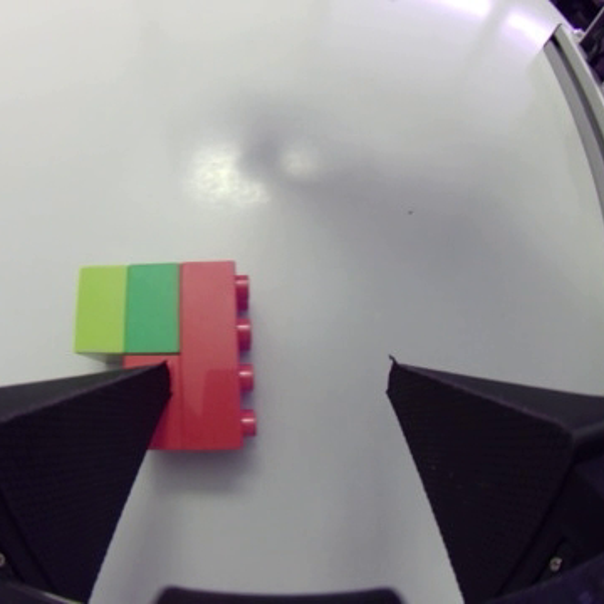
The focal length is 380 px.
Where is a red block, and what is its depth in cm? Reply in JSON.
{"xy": [213, 291], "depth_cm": 12.8}
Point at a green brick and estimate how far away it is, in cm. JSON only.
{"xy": [153, 277], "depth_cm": 12.7}
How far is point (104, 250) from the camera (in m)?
0.159
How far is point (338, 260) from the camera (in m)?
0.168
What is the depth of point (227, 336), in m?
0.124
